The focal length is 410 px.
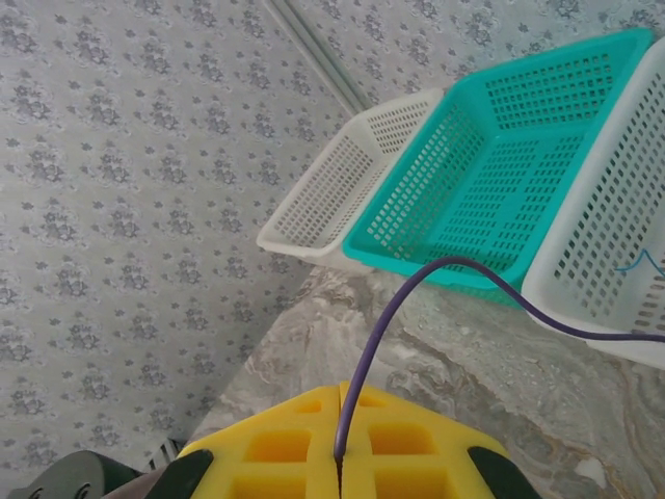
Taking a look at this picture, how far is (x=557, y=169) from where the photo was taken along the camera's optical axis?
1.700 feet

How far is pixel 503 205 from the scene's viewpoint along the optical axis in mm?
542

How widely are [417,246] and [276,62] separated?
0.44 m

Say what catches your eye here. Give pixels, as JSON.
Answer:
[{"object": "thin purple cable", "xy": [409, 282]}]

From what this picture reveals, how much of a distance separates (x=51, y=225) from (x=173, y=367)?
0.30 metres

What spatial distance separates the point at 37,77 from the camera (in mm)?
551

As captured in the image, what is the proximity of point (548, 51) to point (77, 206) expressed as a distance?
0.69 meters

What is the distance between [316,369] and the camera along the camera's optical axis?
58.0 cm

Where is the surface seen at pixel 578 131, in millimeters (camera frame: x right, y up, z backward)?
(326, 158, -536)

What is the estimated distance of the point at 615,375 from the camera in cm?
33.9

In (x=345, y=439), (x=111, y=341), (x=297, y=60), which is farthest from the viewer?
(x=297, y=60)

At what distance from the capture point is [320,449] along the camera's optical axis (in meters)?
0.06

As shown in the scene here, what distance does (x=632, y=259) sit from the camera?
1.213ft

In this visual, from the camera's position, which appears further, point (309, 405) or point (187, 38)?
point (187, 38)

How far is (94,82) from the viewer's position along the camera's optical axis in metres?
0.59

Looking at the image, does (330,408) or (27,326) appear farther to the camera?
(27,326)

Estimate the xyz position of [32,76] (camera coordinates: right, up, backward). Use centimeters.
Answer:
(-41.2, 23.7, -54.9)

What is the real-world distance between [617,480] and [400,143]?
24.50 inches
